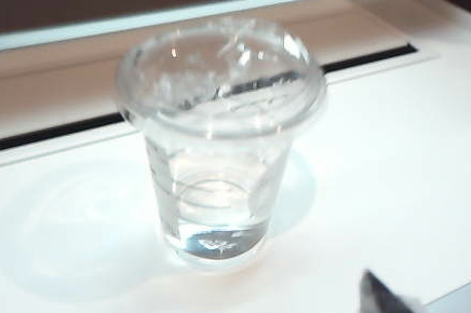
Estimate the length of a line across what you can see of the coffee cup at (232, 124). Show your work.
Actual size ≈ 11.5 cm
Edge pixels: (198, 23), (268, 226)
Size in pixels = √((268 − 198)² + (226 − 23)²) = 215 px
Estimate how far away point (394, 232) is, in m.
0.283
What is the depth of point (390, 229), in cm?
28.4
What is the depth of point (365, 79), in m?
0.421
